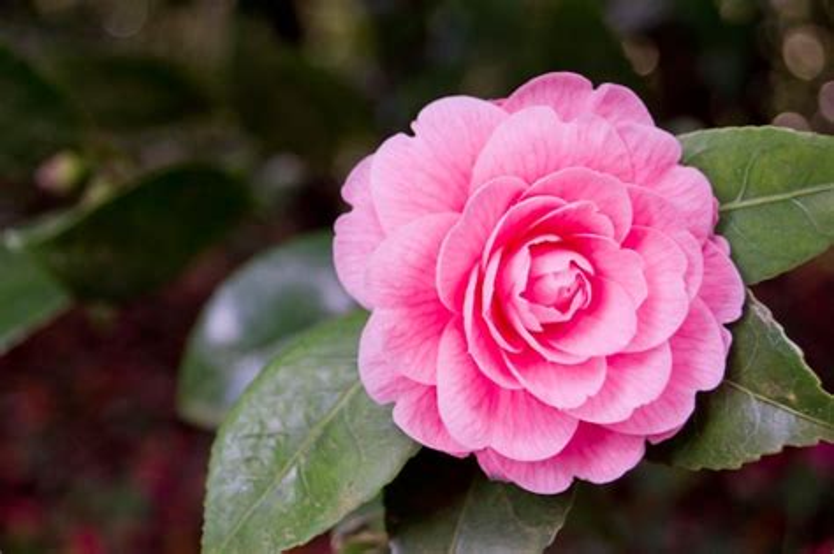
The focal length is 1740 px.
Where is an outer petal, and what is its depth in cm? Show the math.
Location: (570, 461)
Edges: (490, 475), (644, 449)
Span in the image = sqrt((644 - 490)^2 + (475 - 449)^2) = 156 px
True span: about 3.3 cm
Depth = focal length * true span / span in the image = 1740 * 3.3 / 156 = 36.8 cm
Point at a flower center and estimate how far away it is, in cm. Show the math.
Location: (560, 291)
Edges: (523, 292), (588, 289)
Span in the image = sqrt((588 - 523)^2 + (292 - 289)^2) = 65 px
True span: about 1.4 cm
Depth = focal length * true span / span in the image = 1740 * 1.4 / 65 = 37.5 cm
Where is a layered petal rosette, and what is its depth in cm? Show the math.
Location: (539, 282)
Edges: (440, 102), (634, 465)
Span in the image = sqrt((634 - 440)^2 + (465 - 102)^2) = 412 px
True span: about 8.5 cm
Depth = focal length * true span / span in the image = 1740 * 8.5 / 412 = 35.9 cm
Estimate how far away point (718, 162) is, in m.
0.379
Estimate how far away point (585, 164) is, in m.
0.362
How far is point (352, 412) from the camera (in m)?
0.384
